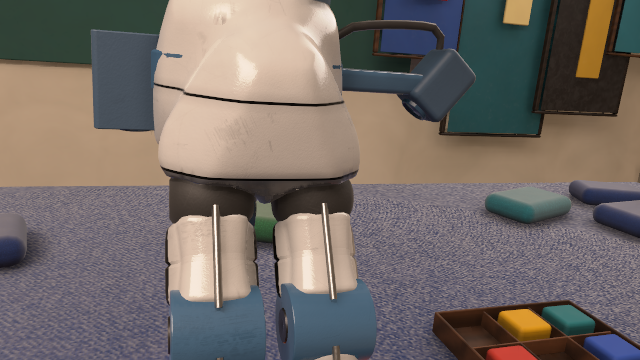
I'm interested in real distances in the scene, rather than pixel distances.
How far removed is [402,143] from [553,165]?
44.27 inches

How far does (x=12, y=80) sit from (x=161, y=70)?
261.0 cm

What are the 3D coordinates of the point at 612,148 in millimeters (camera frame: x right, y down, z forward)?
(1994, -215, 3479)

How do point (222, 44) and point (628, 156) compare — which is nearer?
point (222, 44)

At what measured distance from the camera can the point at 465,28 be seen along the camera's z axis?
8.813 ft

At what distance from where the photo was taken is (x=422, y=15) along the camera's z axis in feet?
8.53

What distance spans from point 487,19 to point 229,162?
2863 millimetres

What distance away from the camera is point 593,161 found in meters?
3.46

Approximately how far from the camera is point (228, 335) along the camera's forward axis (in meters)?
0.13

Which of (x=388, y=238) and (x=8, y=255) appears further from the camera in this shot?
(x=388, y=238)

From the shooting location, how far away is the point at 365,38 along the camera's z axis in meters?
2.73

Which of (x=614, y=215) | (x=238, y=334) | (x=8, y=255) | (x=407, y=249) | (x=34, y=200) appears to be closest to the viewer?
(x=238, y=334)

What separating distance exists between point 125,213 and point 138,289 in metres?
0.34

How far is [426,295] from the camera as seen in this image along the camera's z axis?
0.78m

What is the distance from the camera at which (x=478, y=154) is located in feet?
10.43

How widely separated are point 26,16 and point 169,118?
8.386 feet

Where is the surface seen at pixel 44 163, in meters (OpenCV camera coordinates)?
(-1.334, -0.080, 2.471)

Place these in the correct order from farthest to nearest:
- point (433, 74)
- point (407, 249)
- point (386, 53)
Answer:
1. point (386, 53)
2. point (407, 249)
3. point (433, 74)

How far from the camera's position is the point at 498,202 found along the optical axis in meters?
1.20

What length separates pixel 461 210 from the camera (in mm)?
1236

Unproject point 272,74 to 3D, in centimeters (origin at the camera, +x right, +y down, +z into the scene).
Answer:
(-1.2, -2.7, 12.9)

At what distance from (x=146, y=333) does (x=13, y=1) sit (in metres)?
2.18
